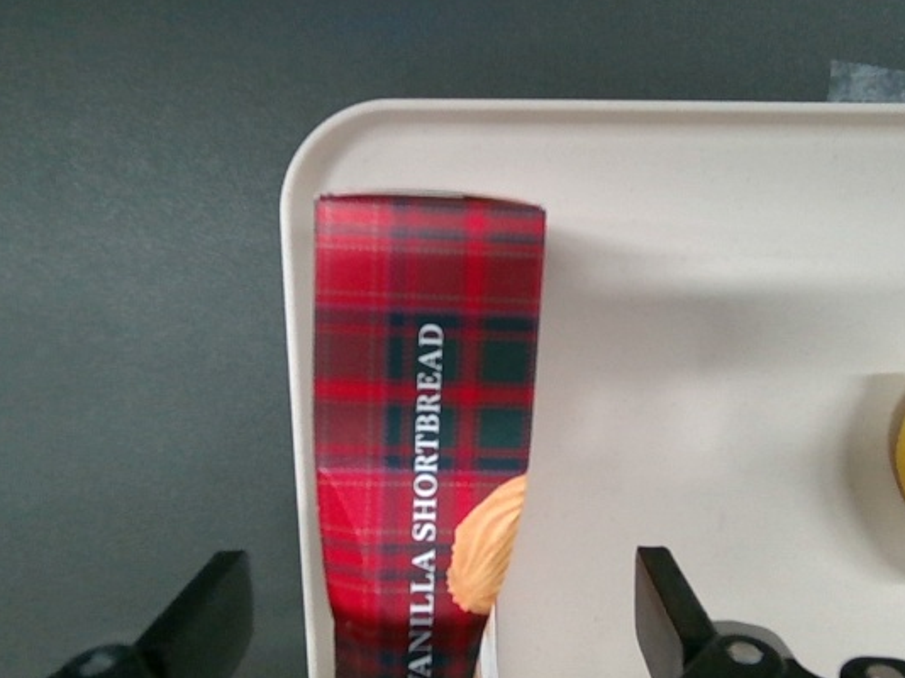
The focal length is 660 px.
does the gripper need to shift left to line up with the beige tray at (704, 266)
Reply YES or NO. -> NO.
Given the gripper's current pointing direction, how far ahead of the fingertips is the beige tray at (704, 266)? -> 7.3 centimeters ahead.
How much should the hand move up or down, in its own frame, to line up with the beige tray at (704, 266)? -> It's 6.7 centimeters up.
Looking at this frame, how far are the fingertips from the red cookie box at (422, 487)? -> Approximately 5.2 centimeters.
